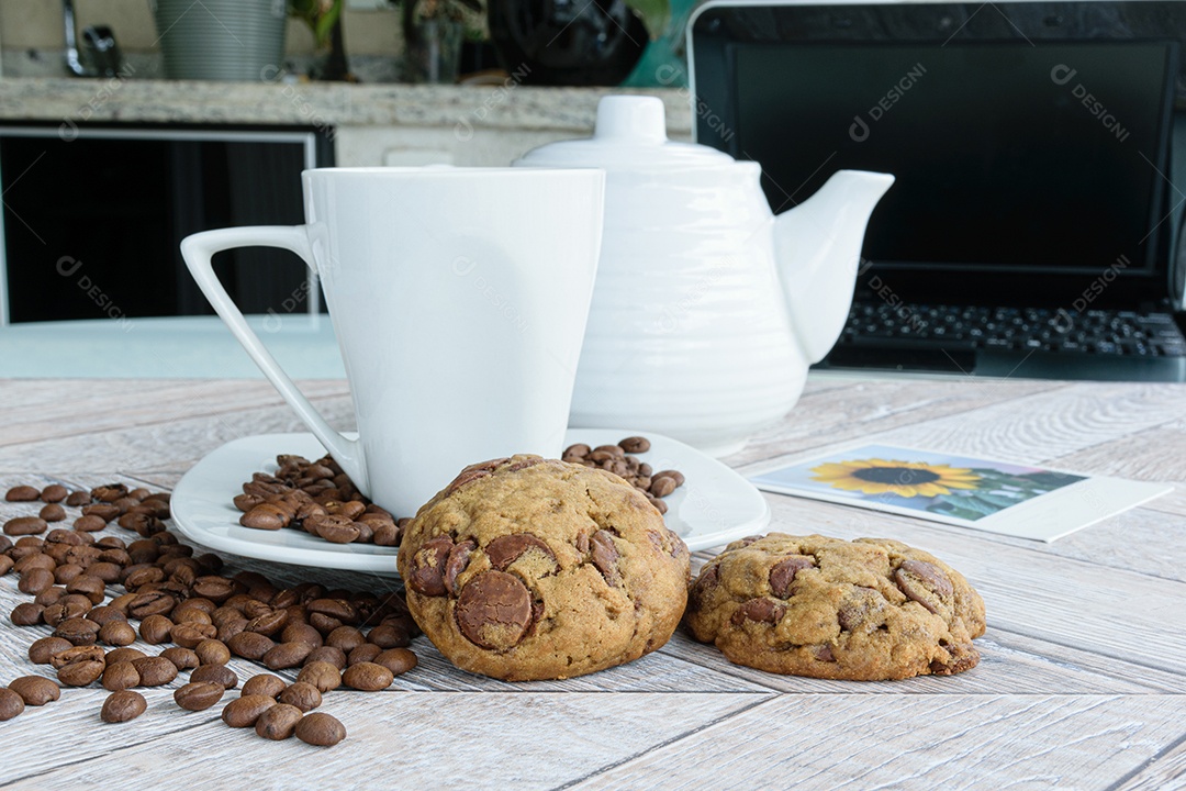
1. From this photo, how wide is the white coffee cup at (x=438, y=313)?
For the white coffee cup at (x=438, y=313), the width is 9.0 cm.
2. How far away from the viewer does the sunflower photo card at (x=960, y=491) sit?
Along the camera's viewing axis, the sunflower photo card at (x=960, y=491) is 52.0 cm out.
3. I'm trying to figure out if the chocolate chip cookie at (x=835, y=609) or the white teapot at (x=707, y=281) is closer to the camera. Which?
Checking the chocolate chip cookie at (x=835, y=609) against the white teapot at (x=707, y=281), the one with less depth is the chocolate chip cookie.
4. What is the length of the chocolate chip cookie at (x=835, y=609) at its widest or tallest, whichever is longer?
The object referred to as the chocolate chip cookie at (x=835, y=609) is roughly 6.5 cm long.
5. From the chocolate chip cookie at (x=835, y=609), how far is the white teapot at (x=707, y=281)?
The white teapot at (x=707, y=281) lies at a distance from the chocolate chip cookie at (x=835, y=609) of about 18.7 cm.
